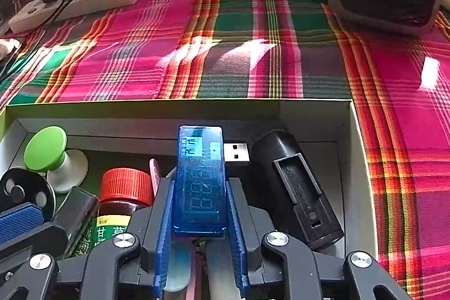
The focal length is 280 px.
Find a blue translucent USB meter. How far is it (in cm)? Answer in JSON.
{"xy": [199, 192], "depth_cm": 11.8}
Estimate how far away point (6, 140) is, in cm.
18.5
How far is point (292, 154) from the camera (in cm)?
12.6
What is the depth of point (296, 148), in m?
0.13
